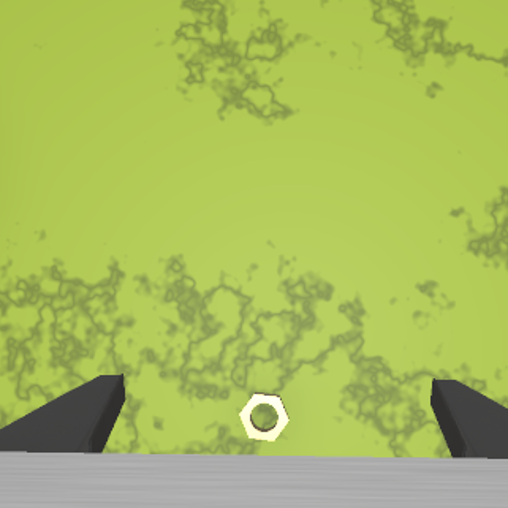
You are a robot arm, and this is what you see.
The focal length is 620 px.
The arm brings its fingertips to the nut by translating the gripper 0.3 inches left, 1.0 inches down and 0.9 inches forward.
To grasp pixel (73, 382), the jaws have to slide left.
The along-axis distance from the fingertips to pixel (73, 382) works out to 1.4 inches.
